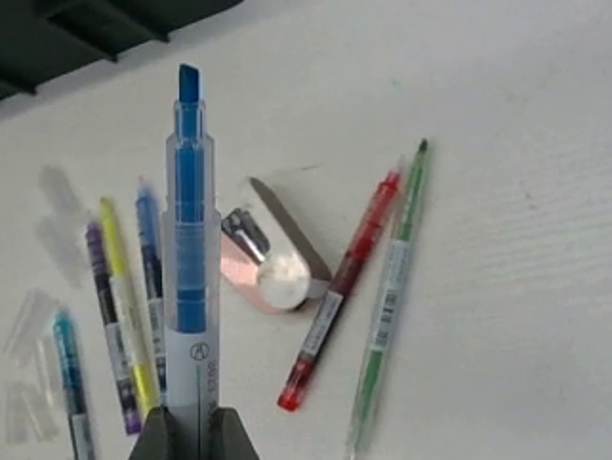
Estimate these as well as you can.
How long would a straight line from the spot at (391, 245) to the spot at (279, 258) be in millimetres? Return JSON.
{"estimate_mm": 48}
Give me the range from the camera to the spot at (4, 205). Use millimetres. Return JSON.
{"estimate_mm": 427}
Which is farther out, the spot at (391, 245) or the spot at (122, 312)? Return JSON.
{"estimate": "spot at (122, 312)"}
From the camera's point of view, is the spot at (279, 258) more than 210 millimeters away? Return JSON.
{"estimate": true}
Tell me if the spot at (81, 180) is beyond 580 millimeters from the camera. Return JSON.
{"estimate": false}
